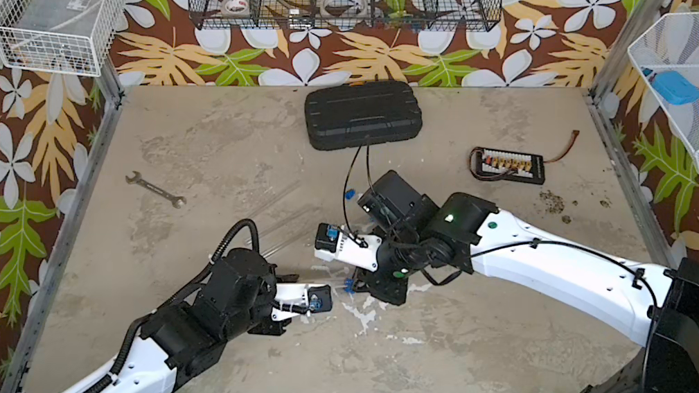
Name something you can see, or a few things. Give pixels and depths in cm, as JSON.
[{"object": "battery charging board with wires", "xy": [487, 162], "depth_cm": 107.9}, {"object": "small steel wrench", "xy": [136, 178], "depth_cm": 107.4}, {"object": "blue object in basket", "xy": [676, 89], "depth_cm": 87.2}, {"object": "white wire basket", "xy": [56, 1], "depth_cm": 87.0}, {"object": "black plastic case", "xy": [354, 114], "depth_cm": 110.2}]
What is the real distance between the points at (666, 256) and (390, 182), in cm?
73.1
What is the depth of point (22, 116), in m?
0.905
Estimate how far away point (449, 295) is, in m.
0.914
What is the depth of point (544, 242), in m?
0.527
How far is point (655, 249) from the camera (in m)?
0.997
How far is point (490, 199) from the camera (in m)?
1.040
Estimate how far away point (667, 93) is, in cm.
86.6
